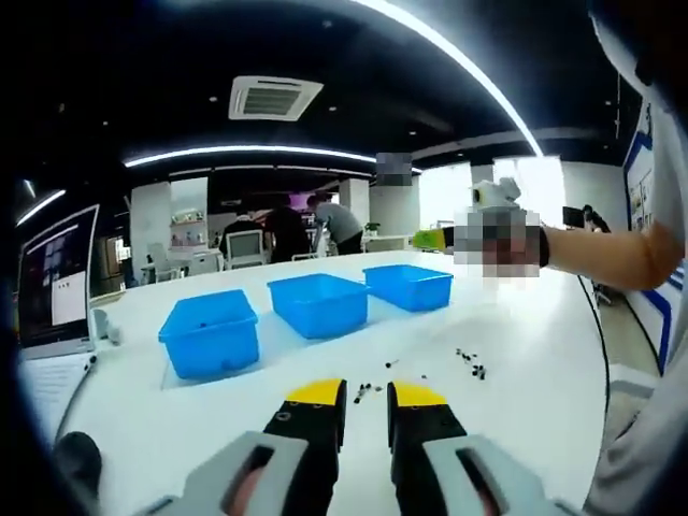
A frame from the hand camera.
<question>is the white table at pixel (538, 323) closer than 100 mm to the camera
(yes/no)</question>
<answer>no</answer>
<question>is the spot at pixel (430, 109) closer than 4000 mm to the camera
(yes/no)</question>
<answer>yes</answer>
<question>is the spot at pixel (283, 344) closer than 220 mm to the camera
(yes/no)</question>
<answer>no</answer>
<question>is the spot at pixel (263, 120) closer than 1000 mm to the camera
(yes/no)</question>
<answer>no</answer>
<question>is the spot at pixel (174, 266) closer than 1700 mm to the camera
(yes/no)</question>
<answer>no</answer>
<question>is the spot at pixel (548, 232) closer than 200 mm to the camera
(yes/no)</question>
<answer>no</answer>
